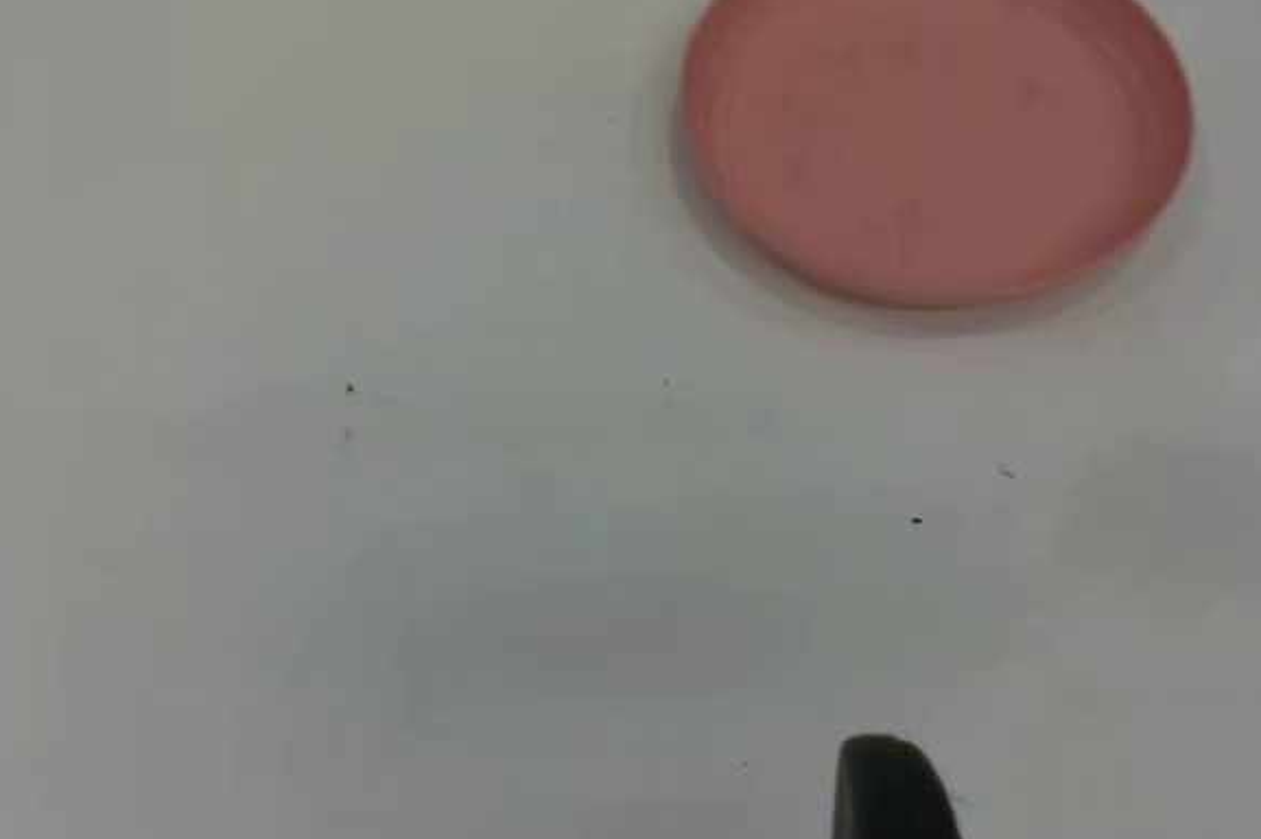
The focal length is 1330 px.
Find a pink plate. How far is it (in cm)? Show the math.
Location: (925, 147)
Edges: (693, 147), (1189, 147)
Apparent span = 1189 - 693 = 496 px
Physical span ≈ 19.0 cm
Distance from the camera = focal length * physical span / apparent span = 1330 * 19.0 / 496 = 50.9 cm
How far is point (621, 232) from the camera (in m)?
0.520
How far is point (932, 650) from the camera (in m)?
0.446
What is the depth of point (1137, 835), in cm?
41.9
